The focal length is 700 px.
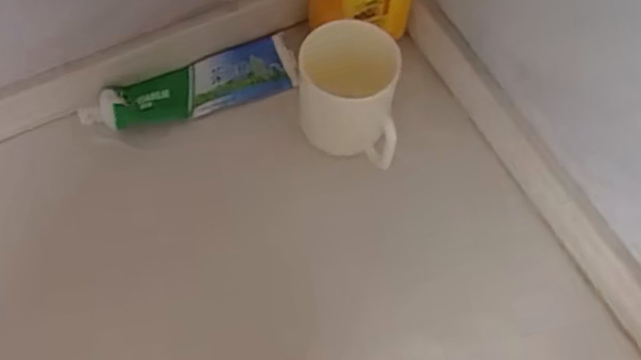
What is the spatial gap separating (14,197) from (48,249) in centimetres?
5.3

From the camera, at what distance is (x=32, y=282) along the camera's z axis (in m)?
0.60

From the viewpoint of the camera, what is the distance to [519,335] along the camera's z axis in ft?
1.88

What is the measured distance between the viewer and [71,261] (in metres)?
0.60

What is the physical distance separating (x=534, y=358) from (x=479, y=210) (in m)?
0.12

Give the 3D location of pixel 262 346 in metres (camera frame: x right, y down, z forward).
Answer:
(-0.050, 0.142, 0.603)

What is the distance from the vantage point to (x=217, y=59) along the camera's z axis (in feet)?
2.10

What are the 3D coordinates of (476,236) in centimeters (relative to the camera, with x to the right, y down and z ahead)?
(13.0, 4.8, 59.6)

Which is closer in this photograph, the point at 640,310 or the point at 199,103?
the point at 640,310

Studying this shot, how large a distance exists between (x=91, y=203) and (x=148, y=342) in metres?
0.13

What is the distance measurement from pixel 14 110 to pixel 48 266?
13.6 cm

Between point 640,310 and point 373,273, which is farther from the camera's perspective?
point 373,273

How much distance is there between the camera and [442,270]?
0.60 metres

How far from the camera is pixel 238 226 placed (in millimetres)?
609

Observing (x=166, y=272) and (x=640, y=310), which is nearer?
(x=640, y=310)

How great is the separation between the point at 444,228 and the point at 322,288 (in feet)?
0.38

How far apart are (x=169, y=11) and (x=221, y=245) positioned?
205 mm

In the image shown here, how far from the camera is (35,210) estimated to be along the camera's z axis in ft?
1.97

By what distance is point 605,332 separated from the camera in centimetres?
55.6

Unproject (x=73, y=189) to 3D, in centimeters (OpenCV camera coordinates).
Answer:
(-21.2, 0.8, 59.8)

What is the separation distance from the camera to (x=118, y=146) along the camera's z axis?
23.57 inches
